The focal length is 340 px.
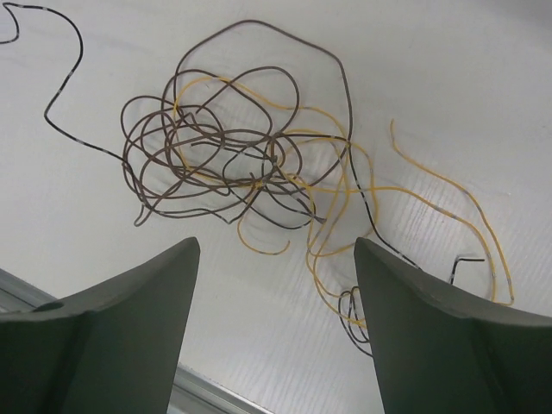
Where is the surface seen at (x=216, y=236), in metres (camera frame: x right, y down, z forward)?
(-0.047, 0.020, 0.263)

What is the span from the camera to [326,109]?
234mm

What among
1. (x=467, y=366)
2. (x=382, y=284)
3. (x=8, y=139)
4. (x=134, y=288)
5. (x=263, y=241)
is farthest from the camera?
(x=8, y=139)

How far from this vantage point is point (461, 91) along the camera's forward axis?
213 millimetres

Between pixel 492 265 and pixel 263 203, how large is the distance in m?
0.16

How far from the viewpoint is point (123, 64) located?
267 mm

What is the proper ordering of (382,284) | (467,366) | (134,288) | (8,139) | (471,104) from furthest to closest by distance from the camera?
(8,139) > (471,104) > (382,284) > (134,288) > (467,366)

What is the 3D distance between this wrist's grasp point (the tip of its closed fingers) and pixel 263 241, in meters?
0.11

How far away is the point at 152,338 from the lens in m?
0.10

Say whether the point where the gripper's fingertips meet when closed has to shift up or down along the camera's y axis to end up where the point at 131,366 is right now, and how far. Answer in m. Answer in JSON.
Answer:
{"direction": "down", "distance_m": 0.022}

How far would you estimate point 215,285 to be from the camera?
10.54 inches

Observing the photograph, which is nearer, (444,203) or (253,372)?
(444,203)

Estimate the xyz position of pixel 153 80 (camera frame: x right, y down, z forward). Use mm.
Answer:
(-97, -103, 262)

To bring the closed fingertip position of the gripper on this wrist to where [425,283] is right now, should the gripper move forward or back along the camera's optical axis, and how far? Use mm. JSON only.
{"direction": "back", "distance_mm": 55}

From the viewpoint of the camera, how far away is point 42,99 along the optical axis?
0.948 ft

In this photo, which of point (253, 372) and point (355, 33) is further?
point (253, 372)

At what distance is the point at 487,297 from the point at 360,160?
4.88 inches

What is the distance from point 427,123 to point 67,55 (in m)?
0.29

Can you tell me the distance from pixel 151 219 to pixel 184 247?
158 millimetres

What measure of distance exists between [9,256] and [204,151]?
227 millimetres

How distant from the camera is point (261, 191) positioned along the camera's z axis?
25.1 cm

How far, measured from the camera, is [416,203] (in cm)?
22.6

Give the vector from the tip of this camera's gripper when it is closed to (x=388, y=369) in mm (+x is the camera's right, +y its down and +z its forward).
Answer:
(37, 33, -42)

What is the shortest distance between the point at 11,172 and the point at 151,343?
0.30m

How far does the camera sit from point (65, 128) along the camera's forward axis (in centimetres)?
28.7

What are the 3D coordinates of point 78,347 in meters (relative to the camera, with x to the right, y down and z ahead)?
(-0.038, 0.026, 0.063)
